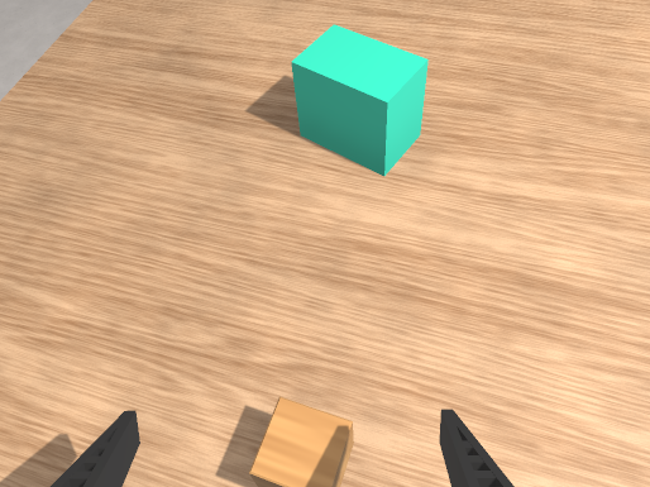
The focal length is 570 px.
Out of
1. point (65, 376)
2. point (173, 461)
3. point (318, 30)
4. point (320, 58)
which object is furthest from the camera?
point (318, 30)

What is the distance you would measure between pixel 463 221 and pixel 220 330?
150 mm

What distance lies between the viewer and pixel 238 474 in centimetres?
25.8

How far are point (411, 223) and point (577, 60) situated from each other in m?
0.190

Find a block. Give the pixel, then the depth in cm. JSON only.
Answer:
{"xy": [359, 98], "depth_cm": 31.5}

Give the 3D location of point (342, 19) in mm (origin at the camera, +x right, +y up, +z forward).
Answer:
(14, 180, 451)

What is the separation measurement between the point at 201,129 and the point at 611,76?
0.284m

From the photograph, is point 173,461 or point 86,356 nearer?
point 173,461

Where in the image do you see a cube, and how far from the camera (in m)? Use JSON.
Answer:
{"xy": [304, 456], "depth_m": 0.230}

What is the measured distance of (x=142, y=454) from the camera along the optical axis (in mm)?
266

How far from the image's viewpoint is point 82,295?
0.317 metres

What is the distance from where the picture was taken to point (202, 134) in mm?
385

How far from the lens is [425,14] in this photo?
448 mm

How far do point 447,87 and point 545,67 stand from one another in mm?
73

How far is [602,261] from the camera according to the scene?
311mm

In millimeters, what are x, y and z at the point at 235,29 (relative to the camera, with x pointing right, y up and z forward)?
(-72, 173, 452)

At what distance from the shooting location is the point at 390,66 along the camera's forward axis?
32.1 cm

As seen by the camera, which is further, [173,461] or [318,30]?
[318,30]

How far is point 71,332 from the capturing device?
304 millimetres
